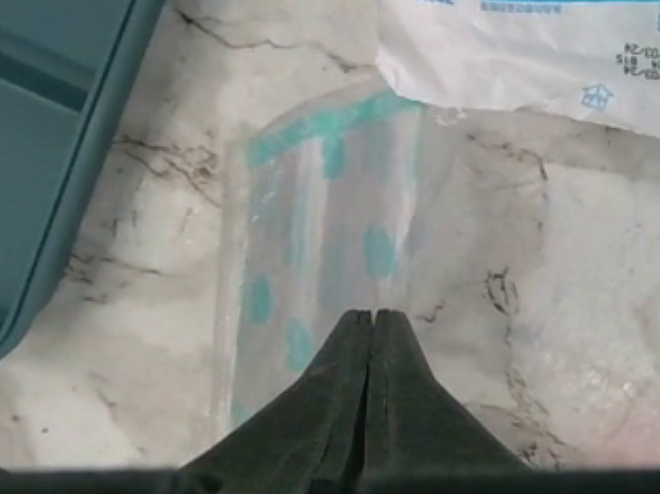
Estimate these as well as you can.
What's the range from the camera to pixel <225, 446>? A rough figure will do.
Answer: 9 centimetres
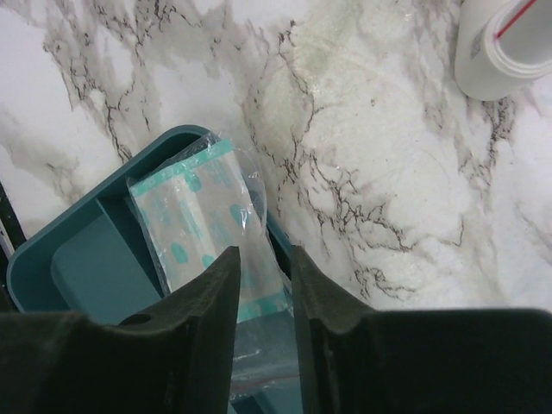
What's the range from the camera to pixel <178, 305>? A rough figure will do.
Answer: 8 centimetres
